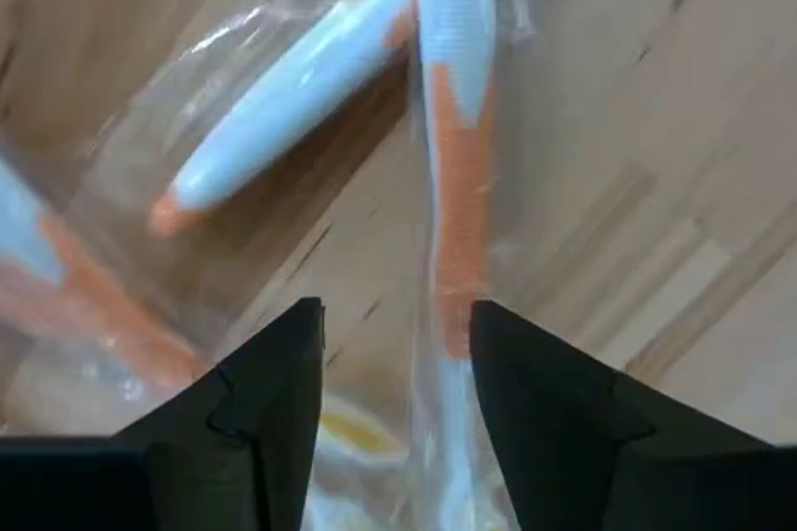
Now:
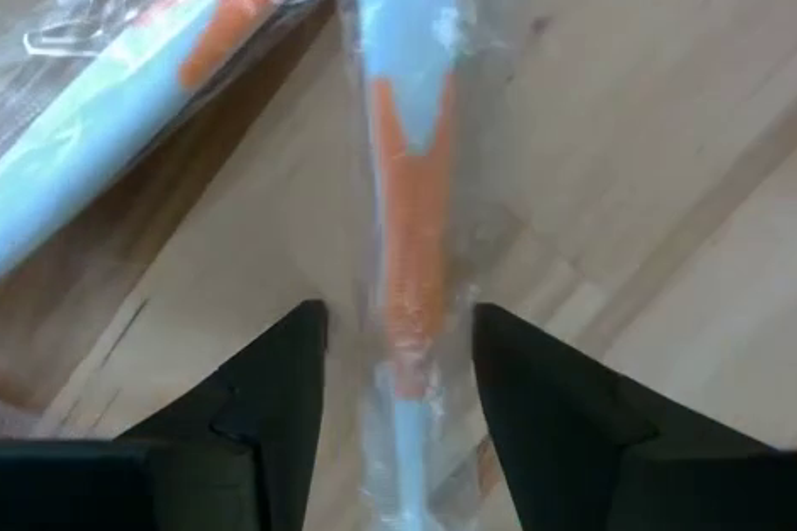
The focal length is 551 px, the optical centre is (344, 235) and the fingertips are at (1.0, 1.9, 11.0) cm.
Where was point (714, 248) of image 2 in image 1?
out of view
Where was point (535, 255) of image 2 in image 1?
[660, 212]
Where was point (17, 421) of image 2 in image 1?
[218, 324]
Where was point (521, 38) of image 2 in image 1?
[659, 15]
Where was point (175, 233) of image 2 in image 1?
[356, 173]
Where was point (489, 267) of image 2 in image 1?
[619, 220]
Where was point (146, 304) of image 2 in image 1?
[328, 231]
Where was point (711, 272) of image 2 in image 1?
out of view
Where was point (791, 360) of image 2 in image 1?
out of view
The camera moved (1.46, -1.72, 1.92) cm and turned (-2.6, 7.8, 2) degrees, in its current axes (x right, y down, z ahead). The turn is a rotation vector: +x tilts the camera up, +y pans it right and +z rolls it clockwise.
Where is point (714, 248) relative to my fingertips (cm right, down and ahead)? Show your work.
In image 1: out of view, so can't triangulate
Depth: about 12.1 cm
Right of the camera = (x - centre x) * depth / focal length = (714 - 344) * 12.1 / 551 = 8.1 cm
Down from the camera = (y - centre y) * depth / focal length = (248 - 235) * 12.1 / 551 = 0.3 cm
From the fingertips = (right, down, depth) - fingertips = (8.1, 0.3, 12.1) - (1.0, 1.9, 11.0) = (7.1, -1.6, 1.1) cm
Between the fingers? no
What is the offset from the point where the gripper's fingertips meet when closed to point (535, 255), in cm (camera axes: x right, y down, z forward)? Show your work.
In image 1: (660, 212)
Lens distortion: small
Corrected for the turn = (660, 212) rotated by (2.6, -7.8, -2) degrees = (567, 180)
Shift in y = 180 - 255 = -75 px
Pixels from centre = 180 - 235 = -55 px
Depth = (focal length * move down - pixels from centre * move ahead) / shift = (551 * (-1.72) - (-55) * 1.92) / (-75) = (-947.72 - (-105.6)) / (-75) = -842.12 / (-75) = 11.2 cm
Right of the camera = (x - centre x) * depth / focal length = (535 - 344) * 11.2 / 551 = 3.9 cm
Down from the camera = (y - centre y) * depth / focal length = (255 - 235) * 11.2 / 551 = 0.4 cm
From the fingertips = (right, down, depth) - fingertips = (3.9, 0.4, 11.2) - (1.0, 1.9, 11.0) = (2.9, -1.5, 0.2) cm
Between the fingers? maybe
